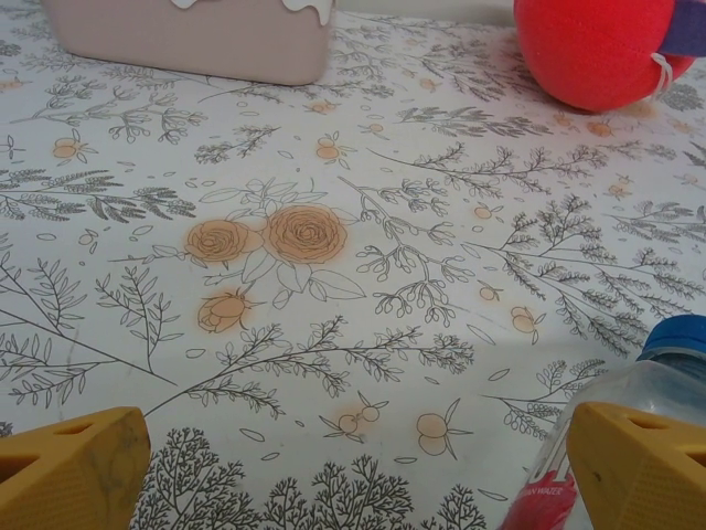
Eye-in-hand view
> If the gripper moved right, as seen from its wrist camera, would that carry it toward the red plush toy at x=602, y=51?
Yes
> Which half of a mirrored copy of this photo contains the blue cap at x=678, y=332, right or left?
Left
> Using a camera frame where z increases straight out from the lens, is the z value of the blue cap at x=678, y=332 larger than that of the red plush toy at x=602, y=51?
No
